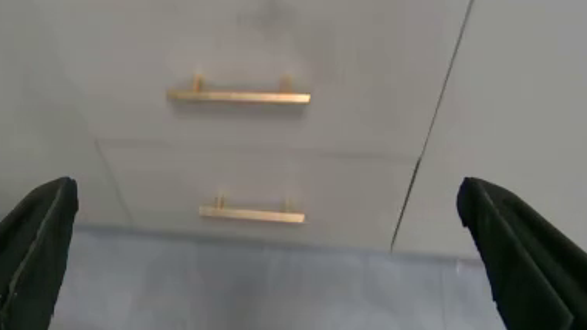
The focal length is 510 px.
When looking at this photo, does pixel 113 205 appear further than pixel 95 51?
Yes

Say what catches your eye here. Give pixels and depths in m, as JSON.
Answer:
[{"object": "brass-handled drawers", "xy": [240, 96], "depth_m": 0.548}]

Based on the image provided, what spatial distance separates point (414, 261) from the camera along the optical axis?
0.861 meters

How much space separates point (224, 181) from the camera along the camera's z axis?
0.703 meters

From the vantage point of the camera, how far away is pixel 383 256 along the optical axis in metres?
0.866

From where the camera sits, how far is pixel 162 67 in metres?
0.545

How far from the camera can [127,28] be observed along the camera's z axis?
50.7 cm

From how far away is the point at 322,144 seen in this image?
62.3cm

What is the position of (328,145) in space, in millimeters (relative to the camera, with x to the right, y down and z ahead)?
(40, -23, 625)

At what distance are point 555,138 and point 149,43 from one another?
0.448 m

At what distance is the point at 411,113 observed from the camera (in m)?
0.572

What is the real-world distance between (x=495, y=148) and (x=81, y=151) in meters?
0.529

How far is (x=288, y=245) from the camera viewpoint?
860 mm

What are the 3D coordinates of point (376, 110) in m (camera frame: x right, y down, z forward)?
(0.088, -0.059, 0.572)

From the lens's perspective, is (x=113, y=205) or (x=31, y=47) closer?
(x=31, y=47)

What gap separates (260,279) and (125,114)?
37.4cm

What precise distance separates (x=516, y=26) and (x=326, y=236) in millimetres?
426

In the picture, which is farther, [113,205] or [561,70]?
[113,205]
